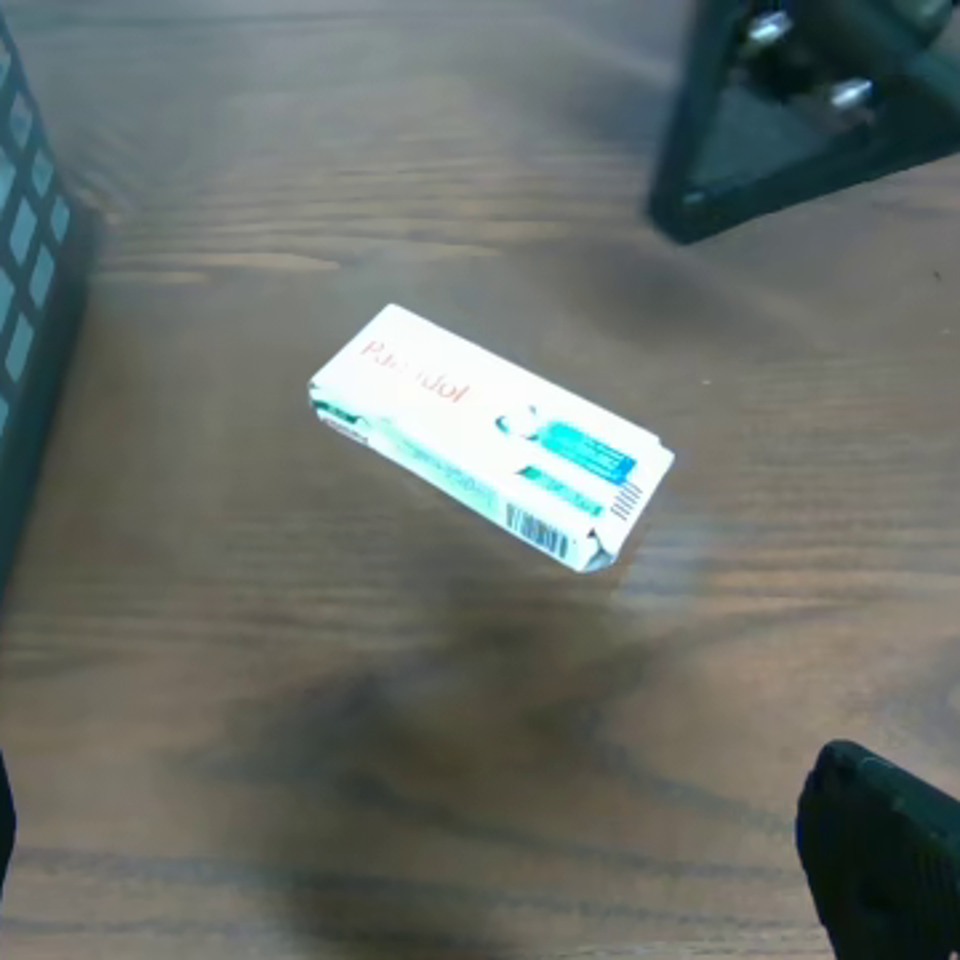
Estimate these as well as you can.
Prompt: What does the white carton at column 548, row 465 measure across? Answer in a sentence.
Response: My estimate is 5.3 cm.

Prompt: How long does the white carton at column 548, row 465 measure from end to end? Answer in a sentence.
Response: I'd say 12.8 cm.

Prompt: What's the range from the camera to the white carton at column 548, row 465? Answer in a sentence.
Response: I'd estimate 30.1 cm.

